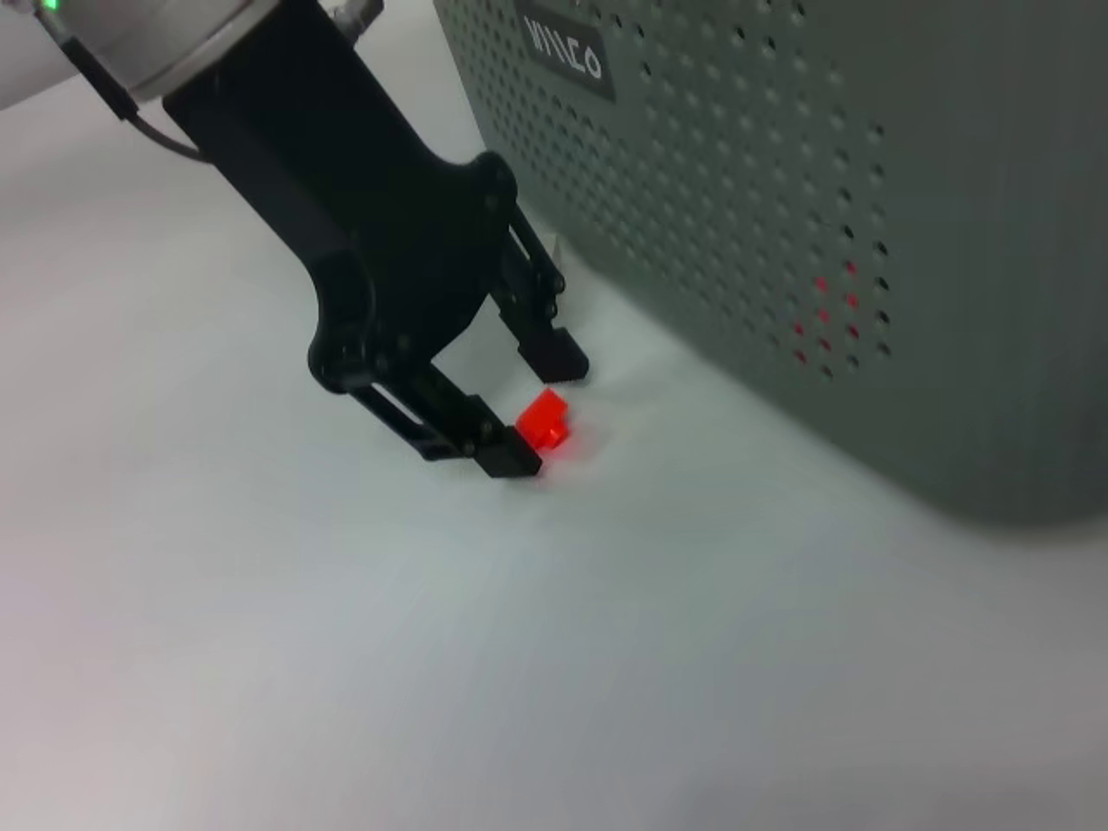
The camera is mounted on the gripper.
Tell me how far into the scene the small red block at 544,423 sits, measured from the camera.
Answer: approximately 339 mm
From this photo, how wide is the small red block at 544,423?
Answer: approximately 17 mm
How far from the camera would you say the small black label is?
Answer: approximately 313 mm
